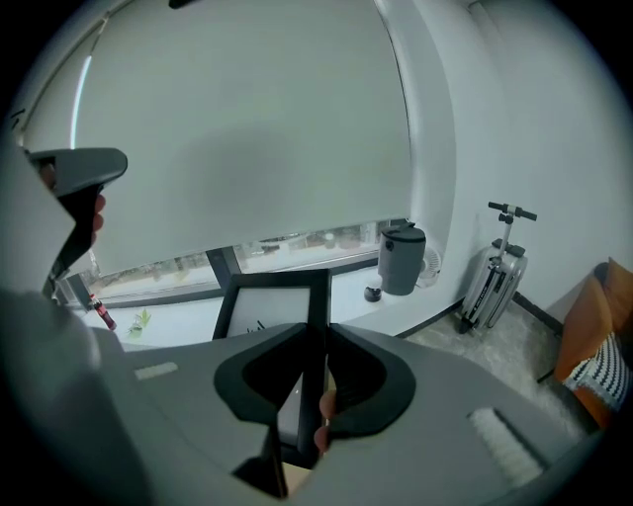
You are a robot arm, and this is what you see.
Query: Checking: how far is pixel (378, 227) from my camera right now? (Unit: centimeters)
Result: 90.5cm
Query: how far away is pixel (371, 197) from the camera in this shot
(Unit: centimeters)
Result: 55.5cm
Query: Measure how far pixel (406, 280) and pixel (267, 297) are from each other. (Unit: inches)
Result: 23.0in
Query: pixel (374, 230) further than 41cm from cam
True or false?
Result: true
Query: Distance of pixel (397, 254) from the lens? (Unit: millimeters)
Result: 515mm
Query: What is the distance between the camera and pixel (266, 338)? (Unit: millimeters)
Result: 76mm
